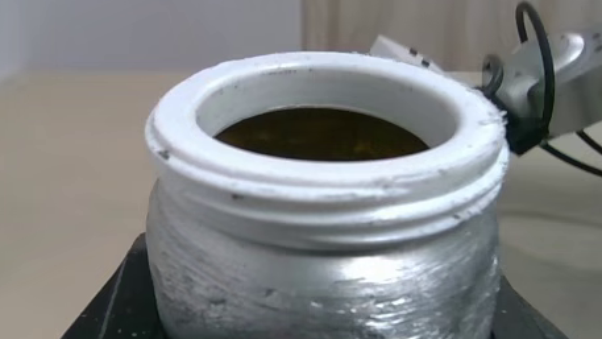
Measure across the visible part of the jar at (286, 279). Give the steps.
Physical size ≈ 4.1 cm
Edges: (153, 279), (498, 279)
Size in the image = 498 − 153 = 345 px
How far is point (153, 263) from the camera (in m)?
0.064
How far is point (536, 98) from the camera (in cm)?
31.6
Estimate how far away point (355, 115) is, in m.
0.073
